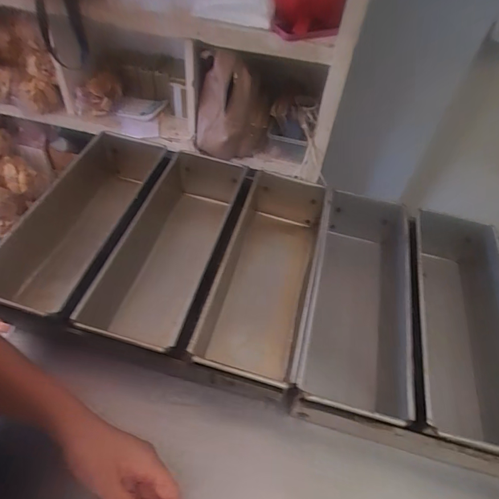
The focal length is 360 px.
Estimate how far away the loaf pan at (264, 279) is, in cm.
51.2
